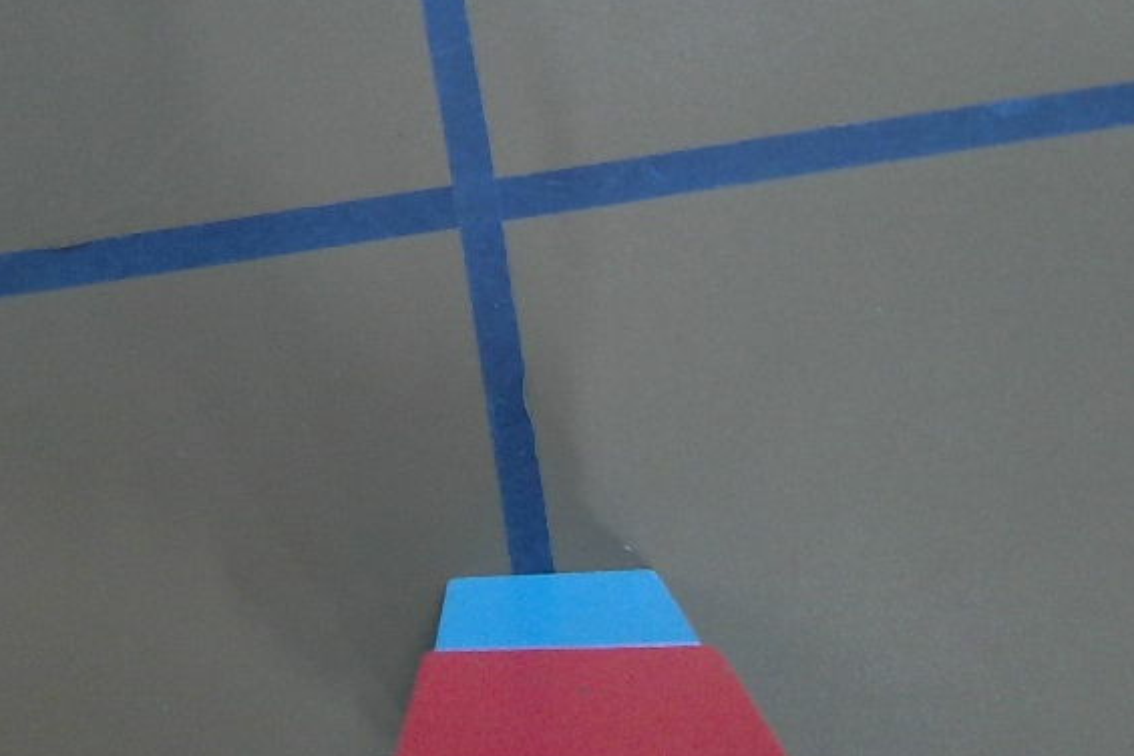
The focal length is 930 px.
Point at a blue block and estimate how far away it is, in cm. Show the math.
Location: (495, 610)
Endpoints: (442, 612), (677, 607)
Span in the image = sqrt((677 - 442)^2 + (612 - 607)^2) = 235 px
Physical span: about 4.7 cm
Depth = focal length * physical span / span in the image = 930 * 4.7 / 235 = 18.6 cm
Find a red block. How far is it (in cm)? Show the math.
Location: (664, 710)
Endpoints: (409, 712), (759, 712)
Span in the image = 759 - 409 = 350 px
Physical span: about 5.1 cm
Depth = focal length * physical span / span in the image = 930 * 5.1 / 350 = 13.6 cm
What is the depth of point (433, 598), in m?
0.214
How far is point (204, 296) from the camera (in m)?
0.214
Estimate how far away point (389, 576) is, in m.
0.214
